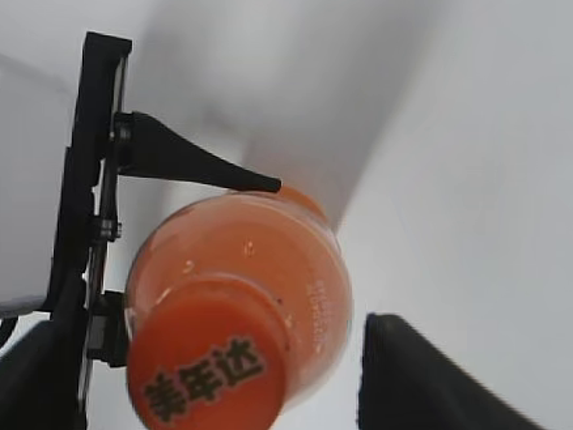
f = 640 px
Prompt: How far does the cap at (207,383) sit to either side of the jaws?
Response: 0.2 cm left or so.

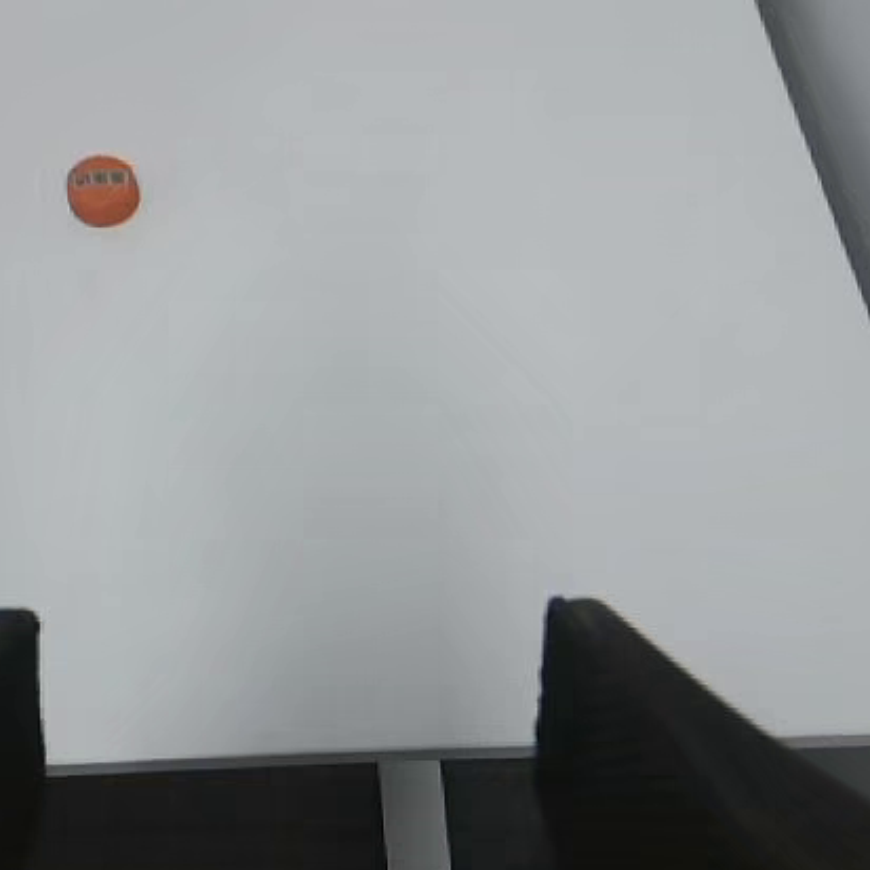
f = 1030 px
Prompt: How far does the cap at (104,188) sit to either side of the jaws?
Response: 7.5 cm left or so.

